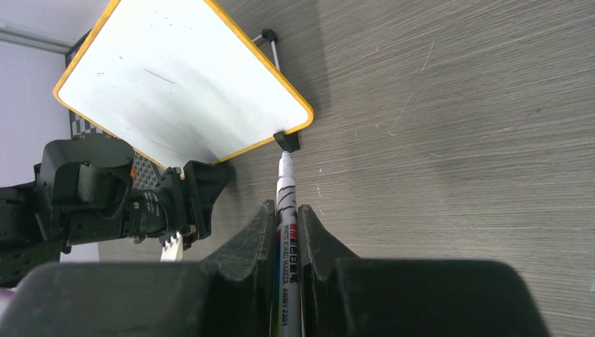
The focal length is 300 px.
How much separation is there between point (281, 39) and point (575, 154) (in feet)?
1.07

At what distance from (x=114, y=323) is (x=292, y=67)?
38.5 centimetres

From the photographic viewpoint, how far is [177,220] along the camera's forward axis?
35.6 centimetres

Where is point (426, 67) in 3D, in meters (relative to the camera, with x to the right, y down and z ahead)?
(0.127, -0.100, 0.290)

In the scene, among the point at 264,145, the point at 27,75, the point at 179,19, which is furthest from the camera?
the point at 27,75

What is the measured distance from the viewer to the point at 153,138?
1.435 feet

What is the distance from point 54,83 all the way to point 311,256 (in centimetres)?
103.1

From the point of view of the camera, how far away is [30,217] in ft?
0.90

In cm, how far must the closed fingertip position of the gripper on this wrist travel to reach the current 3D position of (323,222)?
22.7

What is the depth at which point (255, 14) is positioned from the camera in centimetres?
41.8

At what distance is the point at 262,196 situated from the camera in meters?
0.43

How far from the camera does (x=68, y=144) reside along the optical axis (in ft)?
0.87

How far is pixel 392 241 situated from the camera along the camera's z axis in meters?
0.32

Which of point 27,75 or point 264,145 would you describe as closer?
point 264,145

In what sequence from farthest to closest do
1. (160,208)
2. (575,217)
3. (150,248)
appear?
1. (150,248)
2. (160,208)
3. (575,217)

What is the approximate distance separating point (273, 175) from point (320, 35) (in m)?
0.19

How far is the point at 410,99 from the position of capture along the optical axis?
0.985ft

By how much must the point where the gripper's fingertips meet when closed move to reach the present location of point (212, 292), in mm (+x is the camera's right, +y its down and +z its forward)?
(-9, -1, -106)

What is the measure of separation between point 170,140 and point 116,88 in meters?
0.10

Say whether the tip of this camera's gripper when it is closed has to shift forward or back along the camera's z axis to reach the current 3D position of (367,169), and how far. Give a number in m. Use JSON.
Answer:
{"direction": "forward", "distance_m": 0.182}

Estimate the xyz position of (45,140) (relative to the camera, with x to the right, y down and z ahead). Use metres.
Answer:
(-0.666, -0.084, 0.803)

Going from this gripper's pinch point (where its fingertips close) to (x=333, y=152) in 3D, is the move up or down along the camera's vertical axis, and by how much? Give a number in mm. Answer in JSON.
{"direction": "up", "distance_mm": 42}

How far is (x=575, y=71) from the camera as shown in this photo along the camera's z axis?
22.6 centimetres

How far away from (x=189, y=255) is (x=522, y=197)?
1.634 feet

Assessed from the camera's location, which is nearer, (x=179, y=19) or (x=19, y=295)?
(x=19, y=295)

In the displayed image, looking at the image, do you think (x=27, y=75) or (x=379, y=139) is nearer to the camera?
(x=379, y=139)

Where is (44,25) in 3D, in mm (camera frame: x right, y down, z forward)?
(-623, -366, 750)
